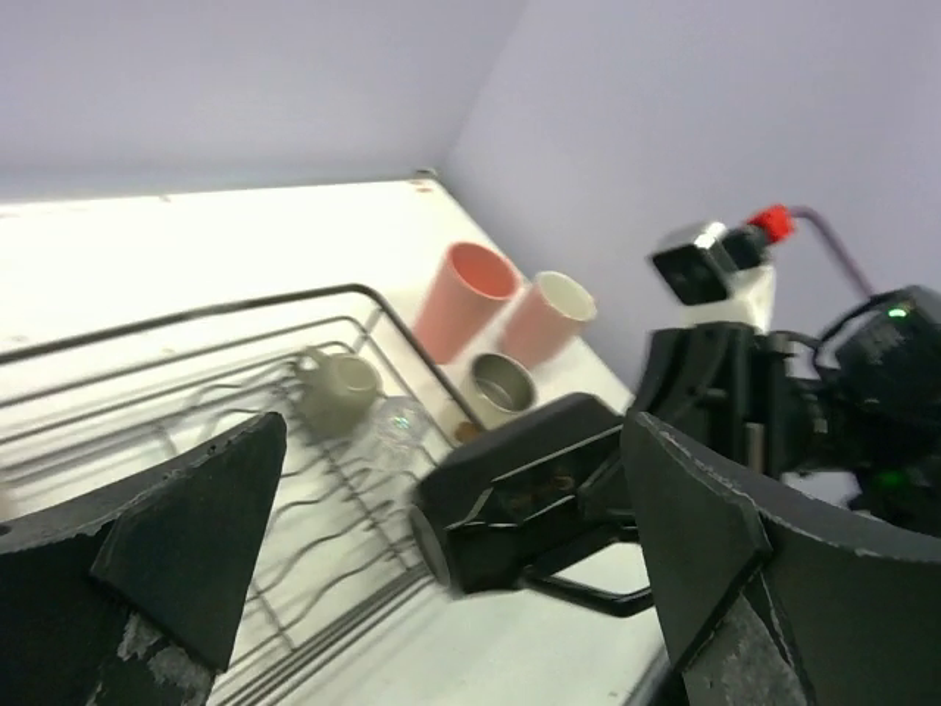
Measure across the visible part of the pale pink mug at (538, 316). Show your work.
Physical size ≈ 7.5 cm
Endpoints: (519, 304), (572, 337)
Size in the image = √((572 − 519)² + (337 − 304)²) = 62 px
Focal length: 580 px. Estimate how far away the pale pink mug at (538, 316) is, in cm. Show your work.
Distance = focal length × physical size / size in the image = 580 × 7.5 / 62 = 70.2 cm
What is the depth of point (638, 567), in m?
0.613
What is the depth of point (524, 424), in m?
0.306
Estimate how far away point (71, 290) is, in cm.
51.0
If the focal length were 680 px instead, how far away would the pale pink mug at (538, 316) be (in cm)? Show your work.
Distance = focal length × physical size / size in the image = 680 × 7.5 / 62 = 82.3 cm
